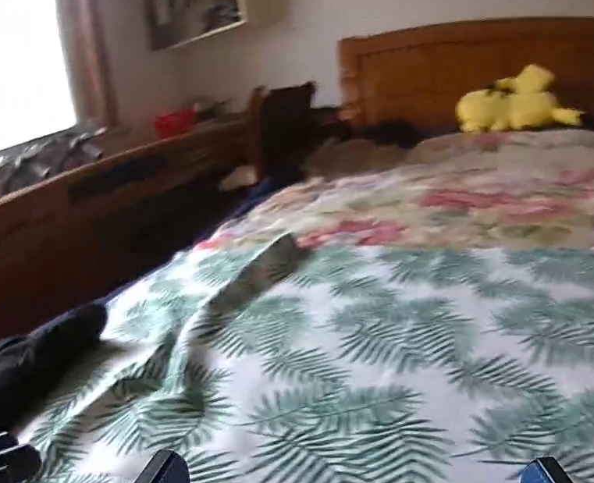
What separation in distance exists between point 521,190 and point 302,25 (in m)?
1.472

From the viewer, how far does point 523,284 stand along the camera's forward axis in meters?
0.589

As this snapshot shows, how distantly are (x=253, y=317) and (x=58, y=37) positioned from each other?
1880 mm

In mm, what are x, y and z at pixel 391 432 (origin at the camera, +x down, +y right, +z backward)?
(158, 77, -371)

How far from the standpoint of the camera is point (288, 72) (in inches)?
88.08

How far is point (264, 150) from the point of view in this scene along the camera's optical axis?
1.553 metres

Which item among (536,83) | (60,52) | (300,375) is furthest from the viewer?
(60,52)

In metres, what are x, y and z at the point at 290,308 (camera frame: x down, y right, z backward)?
(0.091, -0.009, -0.654)

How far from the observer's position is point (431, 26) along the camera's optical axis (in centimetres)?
184.4

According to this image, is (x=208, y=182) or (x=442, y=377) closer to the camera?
(x=442, y=377)

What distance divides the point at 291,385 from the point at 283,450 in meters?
0.108

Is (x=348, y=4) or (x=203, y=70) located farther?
(x=203, y=70)

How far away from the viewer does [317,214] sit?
1.142 m

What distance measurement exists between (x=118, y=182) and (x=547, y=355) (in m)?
1.459

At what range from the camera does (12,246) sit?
3.860 ft

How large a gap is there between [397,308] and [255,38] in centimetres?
200.8

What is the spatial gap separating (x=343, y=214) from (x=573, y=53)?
129.5cm

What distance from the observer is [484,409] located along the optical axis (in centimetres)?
37.3

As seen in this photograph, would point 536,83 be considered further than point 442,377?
Yes

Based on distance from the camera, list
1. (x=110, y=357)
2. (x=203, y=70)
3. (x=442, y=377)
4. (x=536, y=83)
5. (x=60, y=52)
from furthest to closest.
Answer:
(x=203, y=70) > (x=60, y=52) > (x=536, y=83) > (x=110, y=357) > (x=442, y=377)

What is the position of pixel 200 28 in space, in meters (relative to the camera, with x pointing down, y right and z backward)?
(-1.039, -0.477, -2.137)

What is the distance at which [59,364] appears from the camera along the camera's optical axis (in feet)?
1.874

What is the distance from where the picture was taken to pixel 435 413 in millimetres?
382
